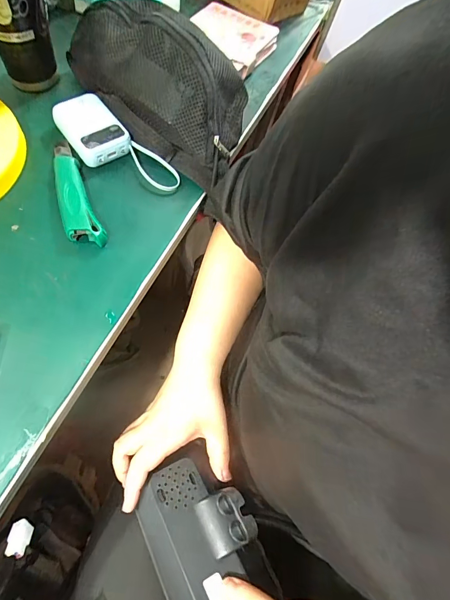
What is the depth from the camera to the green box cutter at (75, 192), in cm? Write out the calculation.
Edges: (59, 144), (99, 247)
Real size parallel to the image plane ≈ 12.8 cm
Size in pixels = √((99 - 59)² + (247 - 144)²) = 110 px
Focal length ≈ 330 px
Depth = focal length · real size / size in pixels = 330 · 12.8 / 110 = 38.4 cm
